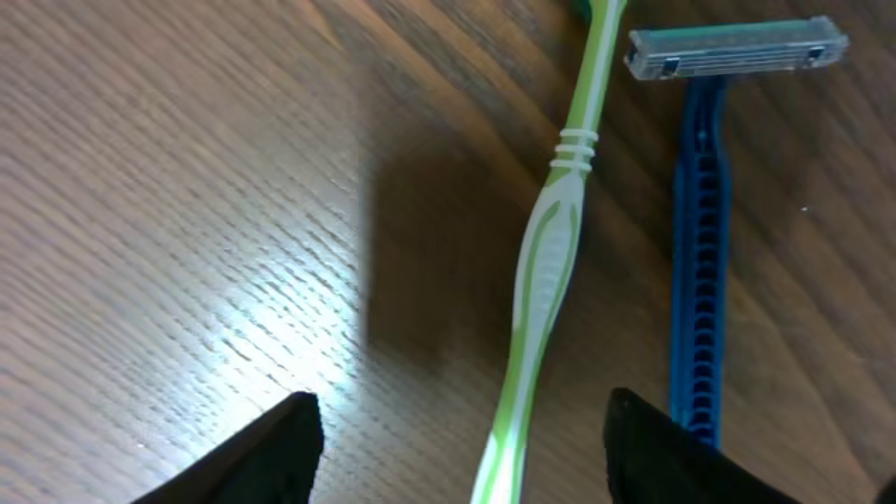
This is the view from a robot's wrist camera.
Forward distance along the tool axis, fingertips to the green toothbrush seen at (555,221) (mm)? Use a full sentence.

Projected onto the approach axis, the distance from the fingertips to the green toothbrush seen at (555,221) comes to 32 mm.

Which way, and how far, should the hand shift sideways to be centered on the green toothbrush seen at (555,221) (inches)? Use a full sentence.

The lateral shift required before the jaws line up with the green toothbrush seen at (555,221) is 1.0 in to the right.

